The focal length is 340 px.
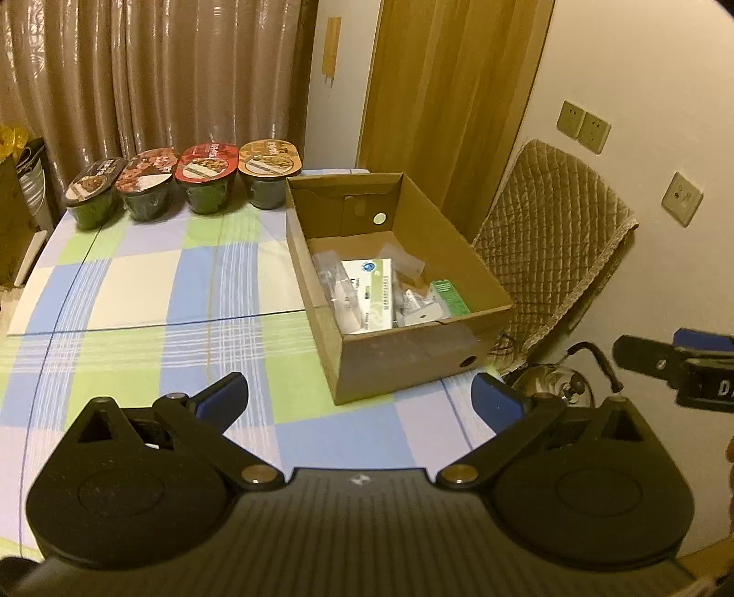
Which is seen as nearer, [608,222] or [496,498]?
[496,498]

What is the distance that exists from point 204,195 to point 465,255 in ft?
1.527

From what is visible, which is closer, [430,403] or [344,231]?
[430,403]

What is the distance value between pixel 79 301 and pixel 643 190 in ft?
3.654

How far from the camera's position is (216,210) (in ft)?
1.992

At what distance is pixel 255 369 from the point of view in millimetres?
412

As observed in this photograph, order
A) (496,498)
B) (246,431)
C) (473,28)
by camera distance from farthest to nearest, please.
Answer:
(473,28)
(246,431)
(496,498)

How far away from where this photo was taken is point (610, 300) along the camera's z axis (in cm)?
66.3

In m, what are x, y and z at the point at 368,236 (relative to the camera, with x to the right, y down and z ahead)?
(0.009, -0.103, 0.595)

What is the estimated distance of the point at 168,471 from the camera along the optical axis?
0.181 ft

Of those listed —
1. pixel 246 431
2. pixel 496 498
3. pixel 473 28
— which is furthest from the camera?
pixel 473 28

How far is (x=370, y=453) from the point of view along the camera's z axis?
13.86 inches

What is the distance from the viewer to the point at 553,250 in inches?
30.62

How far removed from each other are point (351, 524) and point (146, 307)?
51.5cm

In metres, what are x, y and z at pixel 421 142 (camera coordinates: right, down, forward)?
(0.145, -0.380, 0.784)

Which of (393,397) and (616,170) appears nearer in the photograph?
(393,397)

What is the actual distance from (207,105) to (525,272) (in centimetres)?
127.5

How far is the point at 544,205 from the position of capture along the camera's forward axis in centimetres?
78.1

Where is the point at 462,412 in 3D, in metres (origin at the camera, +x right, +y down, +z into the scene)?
(0.124, 0.147, 0.400)

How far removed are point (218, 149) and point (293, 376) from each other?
522mm

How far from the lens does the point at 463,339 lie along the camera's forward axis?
36.3 cm

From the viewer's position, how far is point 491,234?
0.949m

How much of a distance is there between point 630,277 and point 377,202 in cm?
59.7
